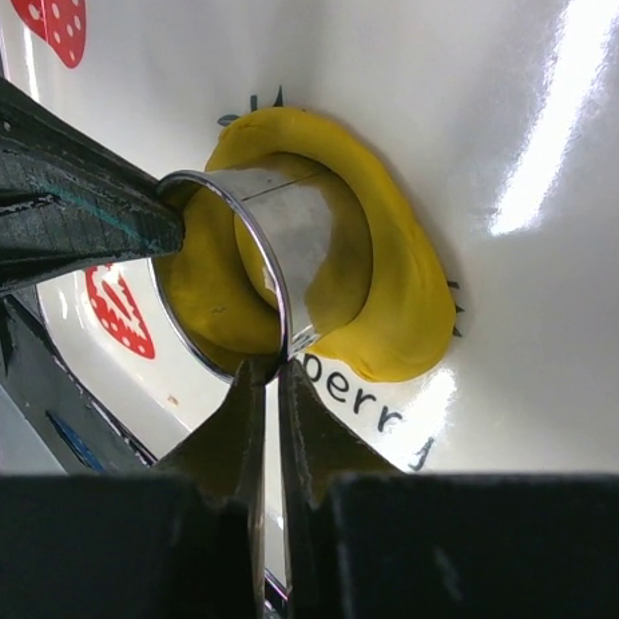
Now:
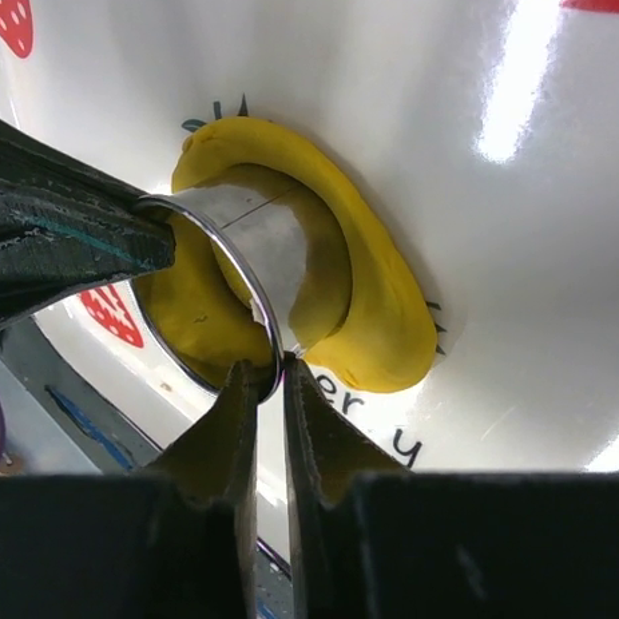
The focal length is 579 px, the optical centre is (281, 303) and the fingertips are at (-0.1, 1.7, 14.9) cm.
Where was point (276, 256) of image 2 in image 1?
[293, 231]
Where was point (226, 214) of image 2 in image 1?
[246, 189]
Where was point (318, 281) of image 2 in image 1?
[338, 264]
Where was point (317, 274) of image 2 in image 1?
[337, 258]
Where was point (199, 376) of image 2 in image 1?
[212, 361]
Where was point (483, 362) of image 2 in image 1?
[498, 349]
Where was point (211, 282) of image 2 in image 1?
[232, 274]
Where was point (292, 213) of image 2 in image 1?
[316, 193]
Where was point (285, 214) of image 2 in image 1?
[306, 194]
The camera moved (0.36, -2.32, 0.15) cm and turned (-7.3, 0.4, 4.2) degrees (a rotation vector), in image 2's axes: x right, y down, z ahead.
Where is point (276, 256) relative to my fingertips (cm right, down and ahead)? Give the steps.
Match in image 1: (293, 231)
Lens distortion: small
Without the rotation = (293, 231) rotated by (7.3, -0.4, -4.2) degrees = (281, 154)
Shift in y = 154 − 256 = -102 px
Pixels from centre = 154 − 303 = -149 px
Depth = (focal length × move down − pixels from centre × move ahead) ÷ shift = (579 × (-2.32) − (-149) × 0.15) ÷ (-102) = (-1343.28 − (-22.35)) ÷ (-102) = -1320.93 ÷ (-102) = 13.0 cm
Right of the camera = (x − centre x) × depth ÷ focal length = (276 − 281) × 13.0 ÷ 579 = -0.1 cm
Down from the camera = (y − centre y) × depth ÷ focal length = (256 − 303) × 13.0 ÷ 579 = -1.1 cm
From the fingertips = (right, down, depth) − fingertips = (-0.1, -1.1, 13.0) − (-0.1, 1.7, 14.9) = (0.0, -2.8, -1.9) cm
Would closing now pinch that exact spot? no
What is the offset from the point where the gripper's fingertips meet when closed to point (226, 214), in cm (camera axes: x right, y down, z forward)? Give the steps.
Match in image 1: (246, 189)
Lens distortion: small
Without the rotation = (246, 189) rotated by (7.3, -0.4, -4.2) degrees = (229, 113)
Shift in y = 113 − 214 = -101 px
Pixels from centre = 113 − 303 = -190 px
Depth = (focal length × move down − pixels from centre × move ahead) ÷ shift = (579 × (-2.32) − (-190) × 0.15) ÷ (-101) = (-1343.28 − (-28.5)) ÷ (-101) = -1314.78 ÷ (-101) = 13.0 cm
Right of the camera = (x − centre x) × depth ÷ focal length = (226 − 281) × 13.0 ÷ 579 = -1.2 cm
Down from the camera = (y − centre y) × depth ÷ focal length = (214 − 303) × 13.0 ÷ 579 = -2.0 cm
From the fingertips = (right, down, depth) − fingertips = (-1.2, -2.0, 13.0) − (-0.1, 1.7, 14.9) = (-1.1, -3.7, -1.9) cm
Would closing now pinch that exact spot? no
